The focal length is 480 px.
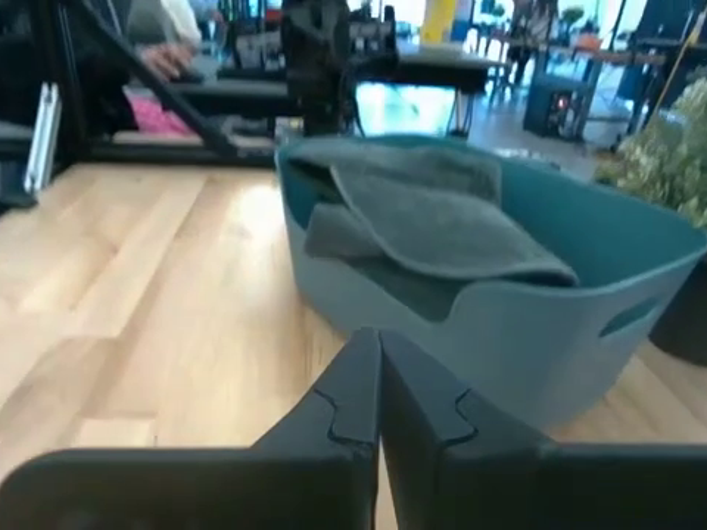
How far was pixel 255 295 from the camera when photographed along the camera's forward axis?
402 mm

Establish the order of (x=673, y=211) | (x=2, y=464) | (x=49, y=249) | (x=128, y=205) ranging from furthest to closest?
(x=128, y=205) → (x=49, y=249) → (x=673, y=211) → (x=2, y=464)

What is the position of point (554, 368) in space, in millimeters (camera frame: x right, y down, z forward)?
(103, 53, 246)

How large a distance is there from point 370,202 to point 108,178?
47.3 centimetres

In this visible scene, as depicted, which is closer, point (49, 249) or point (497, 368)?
point (497, 368)

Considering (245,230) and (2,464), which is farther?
(245,230)

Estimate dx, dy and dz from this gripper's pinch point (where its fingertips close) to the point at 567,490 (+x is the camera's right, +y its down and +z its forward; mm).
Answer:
(10, -2, -72)

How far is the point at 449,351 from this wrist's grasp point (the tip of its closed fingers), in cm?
16.1

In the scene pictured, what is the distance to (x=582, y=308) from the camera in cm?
21.9

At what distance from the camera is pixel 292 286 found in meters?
0.419

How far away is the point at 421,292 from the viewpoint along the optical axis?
275 millimetres

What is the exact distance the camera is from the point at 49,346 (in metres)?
0.322

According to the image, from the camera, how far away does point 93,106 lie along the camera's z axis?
697mm

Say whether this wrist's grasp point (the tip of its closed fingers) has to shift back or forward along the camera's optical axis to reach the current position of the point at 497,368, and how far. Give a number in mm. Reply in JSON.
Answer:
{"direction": "forward", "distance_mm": 140}

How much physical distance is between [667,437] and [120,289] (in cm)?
41.1

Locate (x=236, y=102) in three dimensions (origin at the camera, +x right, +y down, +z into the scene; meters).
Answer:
(-0.247, -0.343, 0.997)

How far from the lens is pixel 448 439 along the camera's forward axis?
0.201 ft

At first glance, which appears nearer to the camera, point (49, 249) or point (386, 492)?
point (386, 492)

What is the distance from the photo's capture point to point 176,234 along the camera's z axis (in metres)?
0.491

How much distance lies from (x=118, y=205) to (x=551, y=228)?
467mm

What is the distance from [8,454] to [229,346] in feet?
0.462

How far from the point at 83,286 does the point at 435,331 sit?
302mm

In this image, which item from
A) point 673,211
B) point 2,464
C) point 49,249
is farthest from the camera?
point 49,249

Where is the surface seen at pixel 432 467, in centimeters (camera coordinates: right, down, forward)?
(1.1, 2.8, 6.7)

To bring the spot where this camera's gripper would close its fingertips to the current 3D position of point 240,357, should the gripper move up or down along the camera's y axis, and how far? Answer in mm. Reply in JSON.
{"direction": "down", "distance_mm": 45}

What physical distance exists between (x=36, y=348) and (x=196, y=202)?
0.292 metres

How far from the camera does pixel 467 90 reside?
3.448 ft
